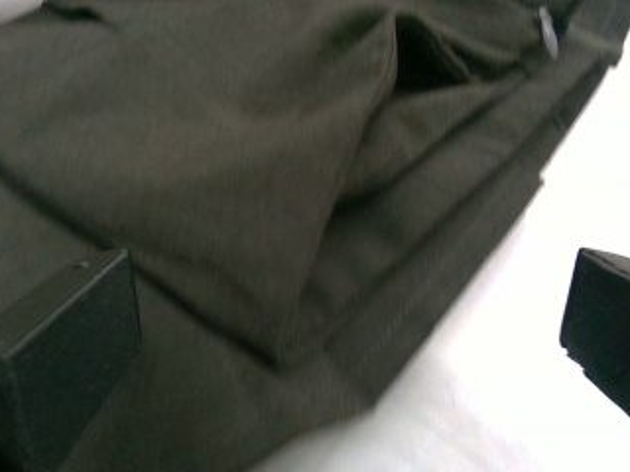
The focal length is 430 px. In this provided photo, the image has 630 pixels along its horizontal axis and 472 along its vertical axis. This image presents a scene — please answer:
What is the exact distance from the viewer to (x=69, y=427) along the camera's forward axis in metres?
0.066

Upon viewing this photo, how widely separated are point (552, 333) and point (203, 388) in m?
0.121

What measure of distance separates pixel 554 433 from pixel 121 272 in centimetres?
13.8

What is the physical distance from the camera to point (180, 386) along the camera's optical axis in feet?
0.318

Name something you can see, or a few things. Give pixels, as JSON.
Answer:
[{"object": "cloth", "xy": [188, 168]}]

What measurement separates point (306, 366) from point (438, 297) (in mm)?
44

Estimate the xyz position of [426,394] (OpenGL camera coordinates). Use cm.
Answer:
(3.7, -5.3, -14.2)

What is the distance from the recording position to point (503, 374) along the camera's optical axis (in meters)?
0.145

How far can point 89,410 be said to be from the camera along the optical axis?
7.1 cm

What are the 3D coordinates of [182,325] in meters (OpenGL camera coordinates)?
(-0.034, -0.023, -0.108)

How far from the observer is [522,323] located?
0.152 meters

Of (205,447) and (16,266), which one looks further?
(16,266)

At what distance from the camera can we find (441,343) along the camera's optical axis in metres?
0.150

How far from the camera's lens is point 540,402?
5.53 inches

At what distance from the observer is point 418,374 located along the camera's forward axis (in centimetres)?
14.5

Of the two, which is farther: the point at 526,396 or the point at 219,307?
the point at 526,396

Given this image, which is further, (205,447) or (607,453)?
(607,453)

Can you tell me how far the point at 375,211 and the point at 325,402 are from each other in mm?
63
